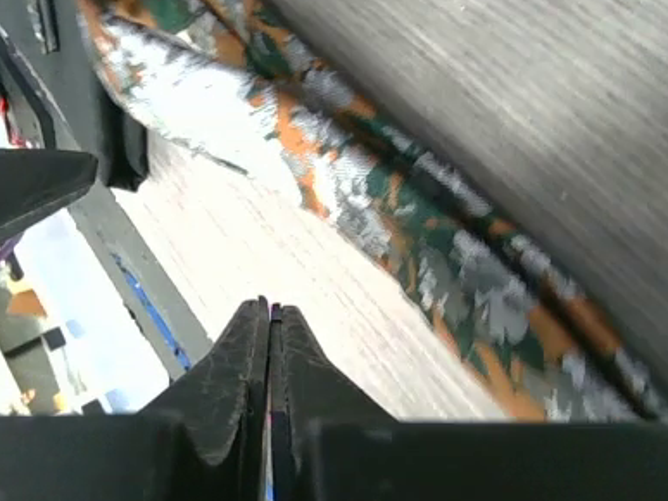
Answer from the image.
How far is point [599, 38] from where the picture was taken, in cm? 10 centimetres
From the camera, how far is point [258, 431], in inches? 3 inches
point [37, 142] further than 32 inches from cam no
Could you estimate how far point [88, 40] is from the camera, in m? 0.17 metres
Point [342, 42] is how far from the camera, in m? 0.15 metres
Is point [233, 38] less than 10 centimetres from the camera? no
